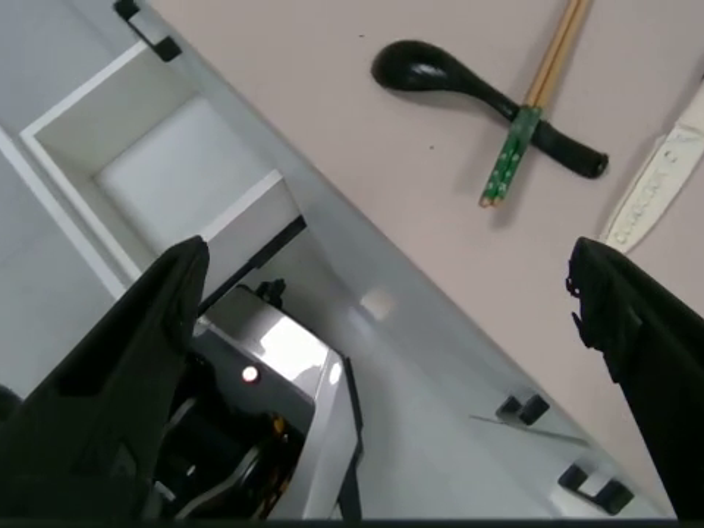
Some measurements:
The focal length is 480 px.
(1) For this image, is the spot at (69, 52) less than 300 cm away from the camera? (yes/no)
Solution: Yes
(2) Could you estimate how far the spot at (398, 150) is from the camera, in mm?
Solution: About 318 mm
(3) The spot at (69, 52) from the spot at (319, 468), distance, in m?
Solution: About 1.265 m
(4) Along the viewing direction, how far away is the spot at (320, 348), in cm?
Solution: About 84.8 cm
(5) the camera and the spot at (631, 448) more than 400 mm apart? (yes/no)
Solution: No
